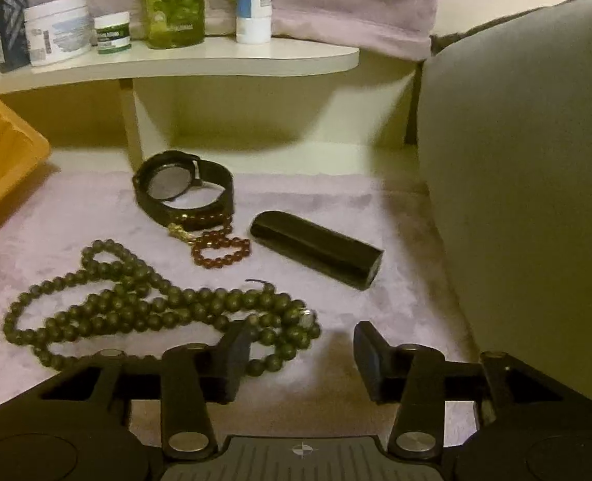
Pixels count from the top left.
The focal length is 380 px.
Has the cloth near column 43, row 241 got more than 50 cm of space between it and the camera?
Nope.
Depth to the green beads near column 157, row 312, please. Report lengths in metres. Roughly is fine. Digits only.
0.19
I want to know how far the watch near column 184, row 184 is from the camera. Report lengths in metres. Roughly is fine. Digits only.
0.27
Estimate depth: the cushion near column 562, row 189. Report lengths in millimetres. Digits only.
126
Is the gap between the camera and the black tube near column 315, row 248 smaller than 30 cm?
Yep.
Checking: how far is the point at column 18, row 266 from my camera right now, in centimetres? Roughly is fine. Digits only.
21
